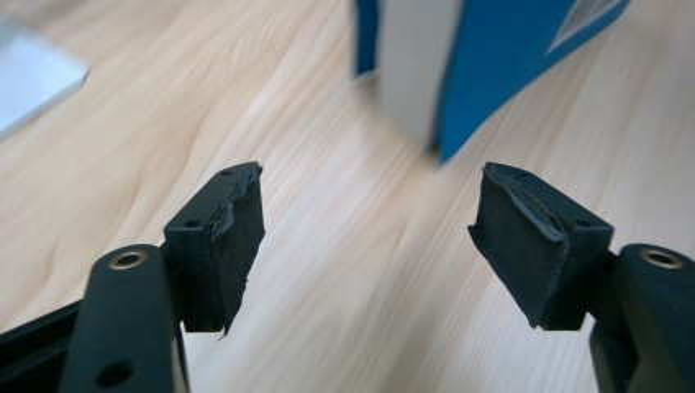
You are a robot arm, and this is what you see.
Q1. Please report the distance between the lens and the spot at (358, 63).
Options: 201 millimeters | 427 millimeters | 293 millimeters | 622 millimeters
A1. 201 millimeters

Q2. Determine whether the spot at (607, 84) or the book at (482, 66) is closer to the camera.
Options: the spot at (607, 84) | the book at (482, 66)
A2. the book at (482, 66)

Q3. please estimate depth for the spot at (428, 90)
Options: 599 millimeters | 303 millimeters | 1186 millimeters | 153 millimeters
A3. 153 millimeters

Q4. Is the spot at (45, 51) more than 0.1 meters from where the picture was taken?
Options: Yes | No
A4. Yes

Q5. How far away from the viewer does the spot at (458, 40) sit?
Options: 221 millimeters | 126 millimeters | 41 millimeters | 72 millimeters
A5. 126 millimeters

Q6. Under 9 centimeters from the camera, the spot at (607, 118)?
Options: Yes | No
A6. No

